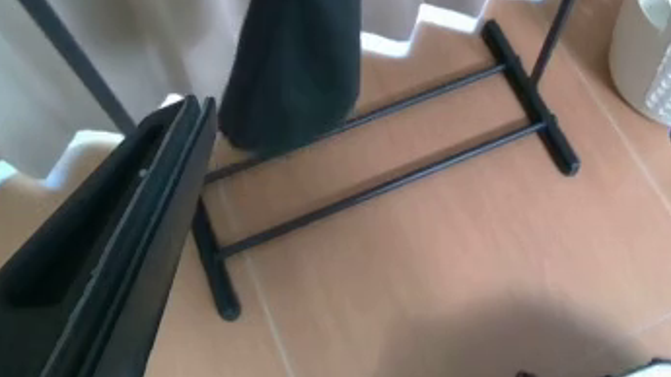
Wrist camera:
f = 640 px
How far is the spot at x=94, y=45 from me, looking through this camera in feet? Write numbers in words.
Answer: four feet
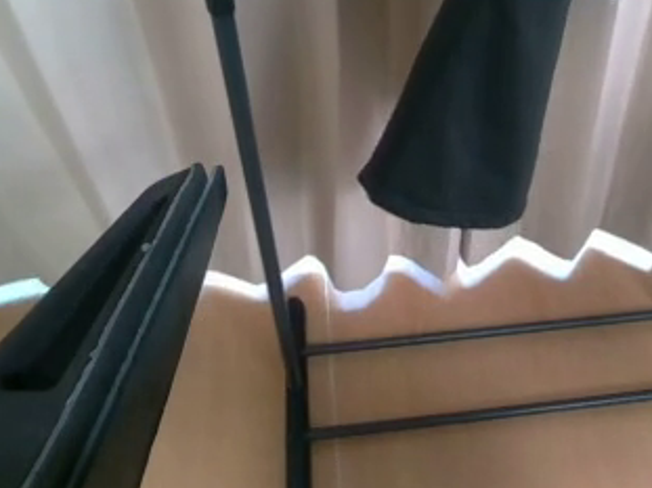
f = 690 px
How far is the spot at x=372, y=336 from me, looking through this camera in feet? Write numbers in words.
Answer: four feet
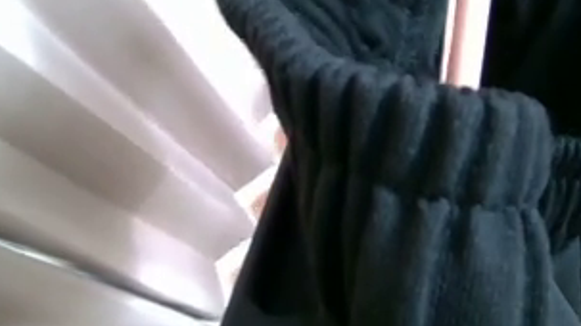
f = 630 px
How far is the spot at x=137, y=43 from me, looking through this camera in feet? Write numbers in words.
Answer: three feet
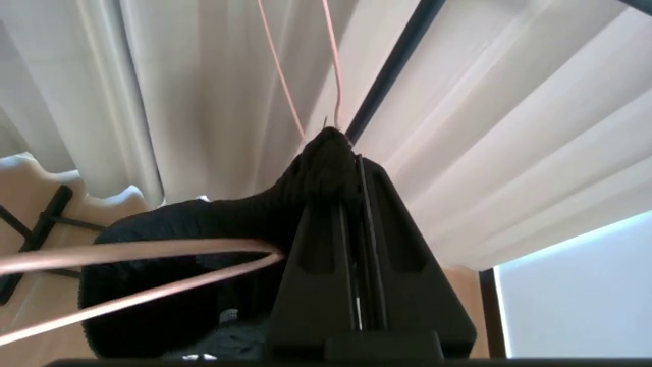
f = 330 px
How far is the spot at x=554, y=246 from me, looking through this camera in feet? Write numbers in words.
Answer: four feet
